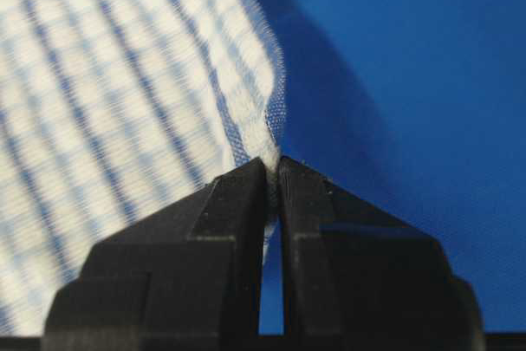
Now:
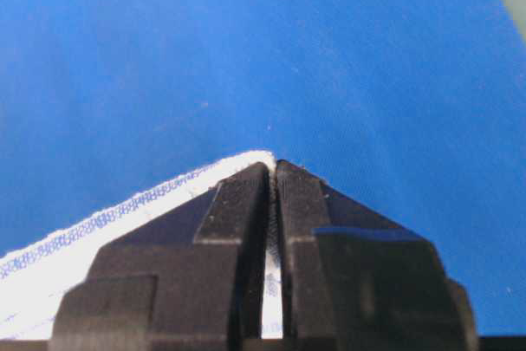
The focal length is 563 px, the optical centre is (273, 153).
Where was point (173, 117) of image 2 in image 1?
out of view
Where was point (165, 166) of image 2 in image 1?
out of view
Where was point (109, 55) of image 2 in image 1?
out of view
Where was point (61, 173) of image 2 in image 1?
out of view
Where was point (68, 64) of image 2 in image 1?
out of view
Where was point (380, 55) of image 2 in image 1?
out of view
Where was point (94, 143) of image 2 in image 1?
out of view
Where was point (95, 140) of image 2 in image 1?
out of view
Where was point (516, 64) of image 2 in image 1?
out of view
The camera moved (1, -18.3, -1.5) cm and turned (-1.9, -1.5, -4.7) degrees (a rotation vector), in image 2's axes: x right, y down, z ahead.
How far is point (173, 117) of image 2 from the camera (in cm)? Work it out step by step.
Same point in image 1: out of view, so can't triangulate
Depth: about 27.4 cm
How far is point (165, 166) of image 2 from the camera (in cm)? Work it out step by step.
Same point in image 1: out of view, so can't triangulate
Depth: about 26.7 cm
